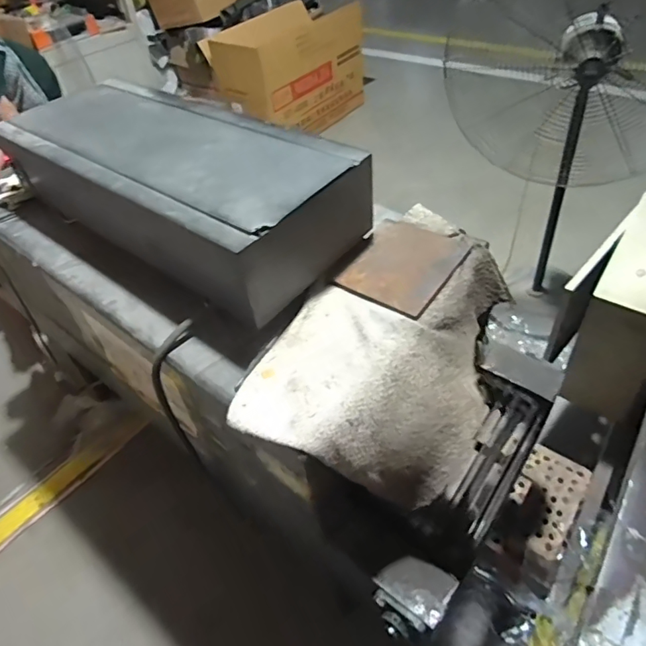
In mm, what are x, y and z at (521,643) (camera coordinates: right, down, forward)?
(503, 805, 1324)

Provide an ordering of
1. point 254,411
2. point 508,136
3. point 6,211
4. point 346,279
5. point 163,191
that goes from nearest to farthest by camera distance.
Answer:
point 254,411
point 163,191
point 346,279
point 6,211
point 508,136

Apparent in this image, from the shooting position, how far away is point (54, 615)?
1535mm

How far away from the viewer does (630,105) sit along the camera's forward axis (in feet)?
4.355

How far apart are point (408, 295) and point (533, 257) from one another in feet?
4.619

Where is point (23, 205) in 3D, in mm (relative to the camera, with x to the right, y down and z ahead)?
(-702, -278, 1126)

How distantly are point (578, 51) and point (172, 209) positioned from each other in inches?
46.90

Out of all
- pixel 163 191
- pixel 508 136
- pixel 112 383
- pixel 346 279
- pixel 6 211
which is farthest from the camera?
pixel 508 136

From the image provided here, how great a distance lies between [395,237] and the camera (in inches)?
35.91

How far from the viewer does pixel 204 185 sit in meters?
0.781

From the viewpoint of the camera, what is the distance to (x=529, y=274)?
6.832ft

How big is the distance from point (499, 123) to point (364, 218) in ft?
3.028

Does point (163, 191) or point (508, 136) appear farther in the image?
point (508, 136)

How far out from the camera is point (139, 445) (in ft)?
5.541

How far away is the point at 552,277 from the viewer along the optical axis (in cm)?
223.5

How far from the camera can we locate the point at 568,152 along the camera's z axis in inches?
62.21

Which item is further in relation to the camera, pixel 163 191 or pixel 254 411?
pixel 163 191

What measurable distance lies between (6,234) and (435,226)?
93.4 centimetres

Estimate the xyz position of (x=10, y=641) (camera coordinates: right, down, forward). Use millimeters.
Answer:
(-902, 912, 1505)

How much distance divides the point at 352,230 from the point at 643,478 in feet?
2.129

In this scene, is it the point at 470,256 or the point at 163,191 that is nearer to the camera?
the point at 163,191

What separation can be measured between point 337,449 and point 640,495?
0.526 metres

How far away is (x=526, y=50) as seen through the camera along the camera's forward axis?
139.7 centimetres
